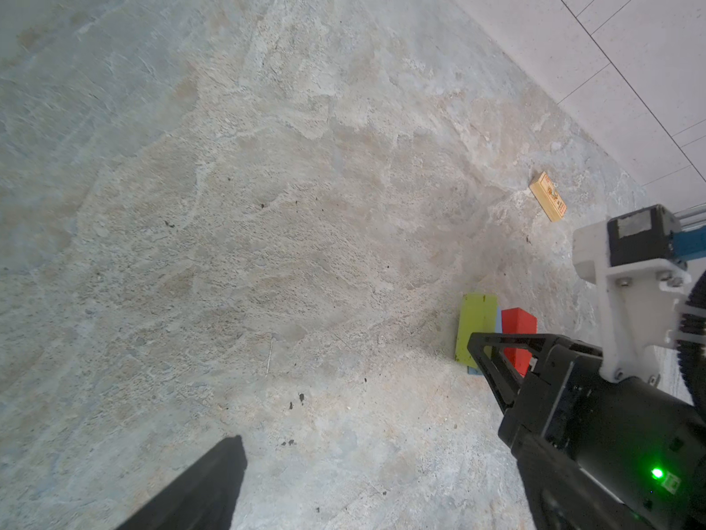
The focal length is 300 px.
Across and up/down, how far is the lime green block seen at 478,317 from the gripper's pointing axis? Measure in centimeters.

In the gripper's own frame, pointing the fingers straight at the lime green block seen at 478,317 calls for a shift of 8.9 cm right and 6.0 cm down.

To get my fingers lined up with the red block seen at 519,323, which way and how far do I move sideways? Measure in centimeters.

In the left-right direction, the red block seen at 519,323 is displaced from the claw by 13.7 cm right.

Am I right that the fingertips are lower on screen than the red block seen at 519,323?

Yes.

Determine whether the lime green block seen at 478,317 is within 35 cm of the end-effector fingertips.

yes

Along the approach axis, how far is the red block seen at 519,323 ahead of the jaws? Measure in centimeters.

The gripper's remaining advance to be level with the red block seen at 519,323 is 18.0 cm.

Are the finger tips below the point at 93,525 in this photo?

No.

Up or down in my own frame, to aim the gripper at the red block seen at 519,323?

For pointing at the red block seen at 519,323, the required vertical shift in gripper coordinates is down.

